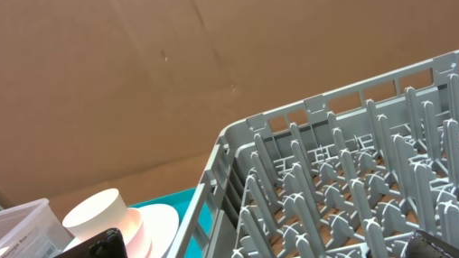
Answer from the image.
To avoid the cup at (99,216), the gripper should sidestep right.
Horizontal centring requires the pink plate at (154,234) to move toward the right.
